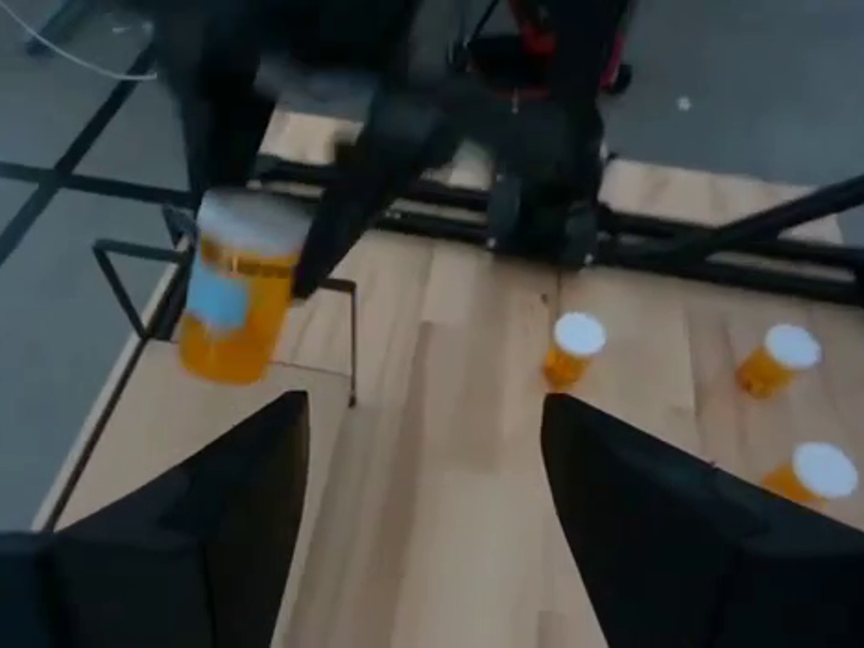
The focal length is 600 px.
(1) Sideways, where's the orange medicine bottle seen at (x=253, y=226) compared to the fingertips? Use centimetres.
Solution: left: 5.6cm
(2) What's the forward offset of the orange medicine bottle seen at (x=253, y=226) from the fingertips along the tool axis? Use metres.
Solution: 0.115m
